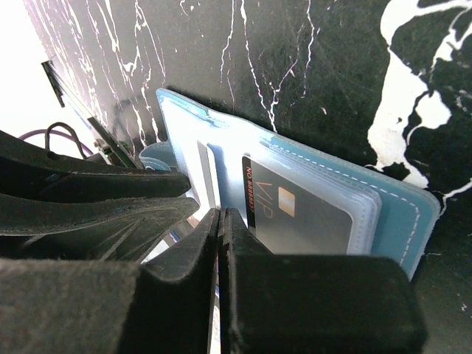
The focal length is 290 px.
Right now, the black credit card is 37 millimetres from the gripper tips.
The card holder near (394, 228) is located 82 millimetres from the end effector's fingertips.
